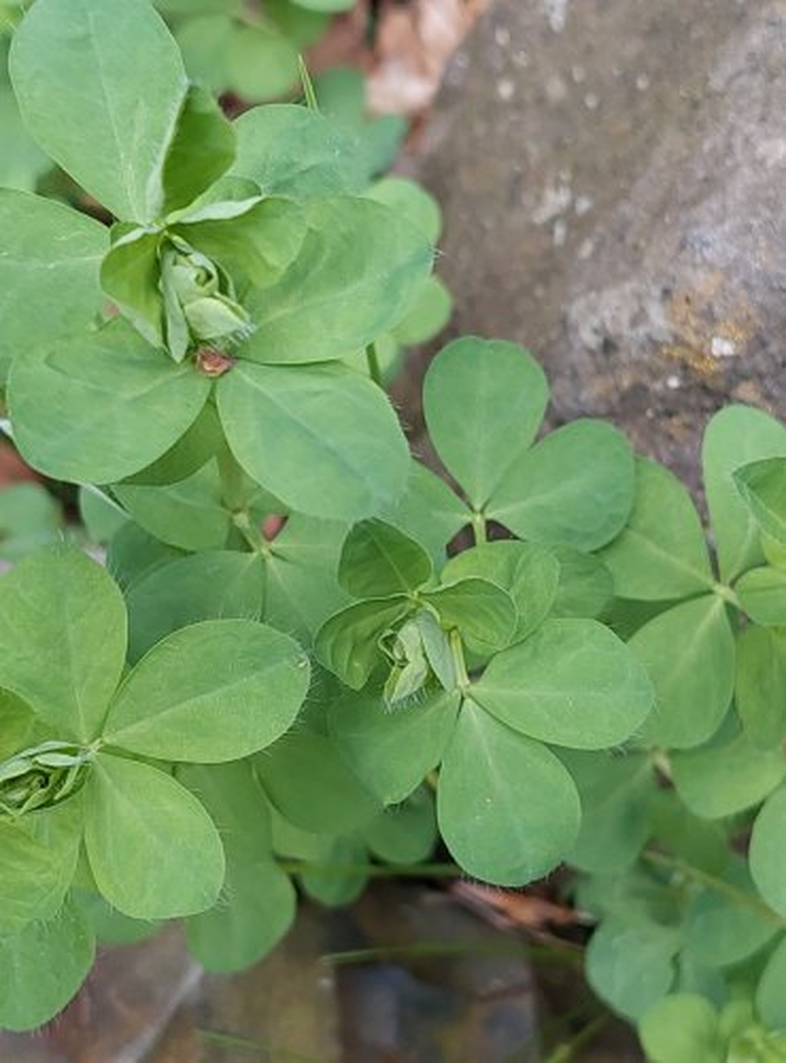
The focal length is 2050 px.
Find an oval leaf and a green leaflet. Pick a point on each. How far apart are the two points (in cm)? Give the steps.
Oval leaf: pixel (211, 694), depth ≈ 14.7 cm
Green leaflet: pixel (243, 874), depth ≈ 18.1 cm
Difference in the image plane ≈ 1.9 cm
Depth difference = 18.1 - 14.7 = 3.4 cm
Distance = √(difference in the image plane² + depth difference²) = √(1.9² + 3.4²) = 3.9 cm
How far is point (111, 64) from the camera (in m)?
0.141
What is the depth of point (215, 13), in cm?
23.5
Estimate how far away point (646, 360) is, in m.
0.185
